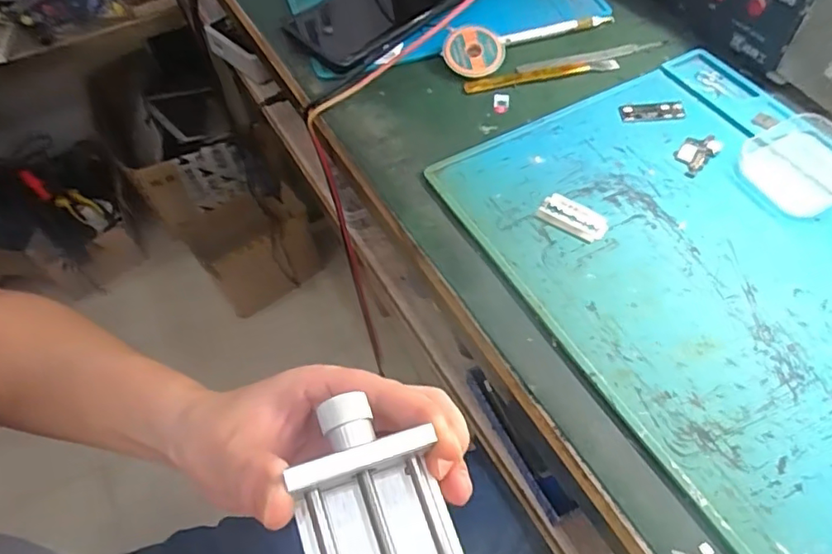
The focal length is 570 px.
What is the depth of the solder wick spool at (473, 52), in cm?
43.8
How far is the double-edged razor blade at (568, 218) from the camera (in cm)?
35.2
